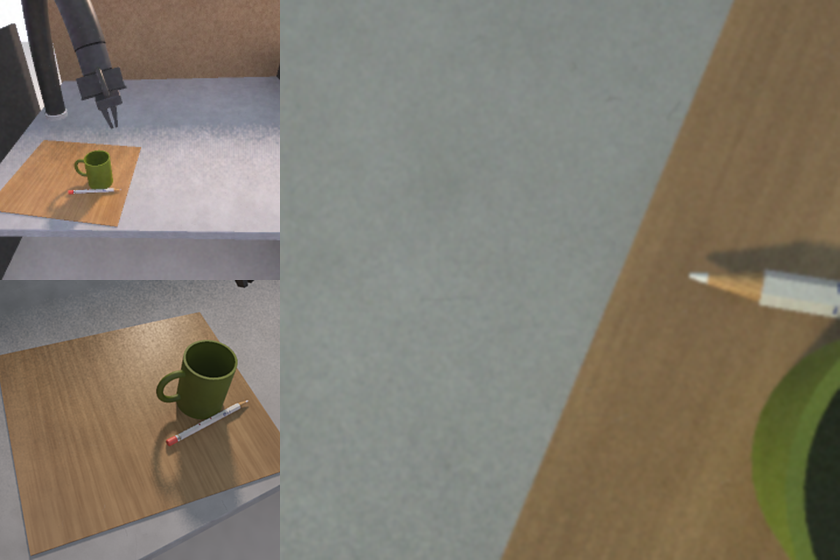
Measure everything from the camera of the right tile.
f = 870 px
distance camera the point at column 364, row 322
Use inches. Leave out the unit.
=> 10.2
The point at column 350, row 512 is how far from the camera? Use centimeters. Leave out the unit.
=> 25.2
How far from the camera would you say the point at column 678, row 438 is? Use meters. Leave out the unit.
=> 0.238
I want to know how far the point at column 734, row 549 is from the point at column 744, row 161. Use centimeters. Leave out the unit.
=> 10.7
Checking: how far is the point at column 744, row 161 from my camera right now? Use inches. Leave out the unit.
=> 9.7
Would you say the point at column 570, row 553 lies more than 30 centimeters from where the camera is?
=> No
